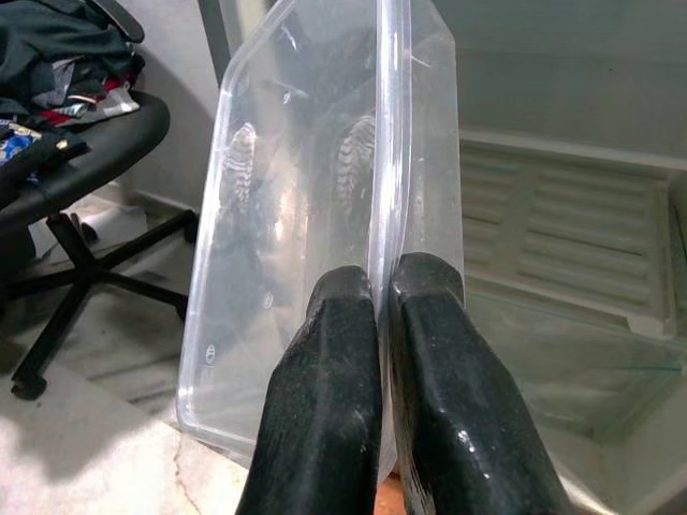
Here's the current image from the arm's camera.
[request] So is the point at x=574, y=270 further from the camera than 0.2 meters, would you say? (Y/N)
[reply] Y.
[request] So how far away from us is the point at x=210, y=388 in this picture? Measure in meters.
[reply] Around 0.164 meters.
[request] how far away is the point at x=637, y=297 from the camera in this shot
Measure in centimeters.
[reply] Around 41.1 centimeters.
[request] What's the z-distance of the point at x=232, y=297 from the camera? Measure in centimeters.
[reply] Around 18.0 centimeters.
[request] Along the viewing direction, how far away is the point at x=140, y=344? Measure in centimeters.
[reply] Around 101.4 centimeters.
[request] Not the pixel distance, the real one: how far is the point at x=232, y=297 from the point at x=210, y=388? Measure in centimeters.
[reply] Around 3.7 centimeters.
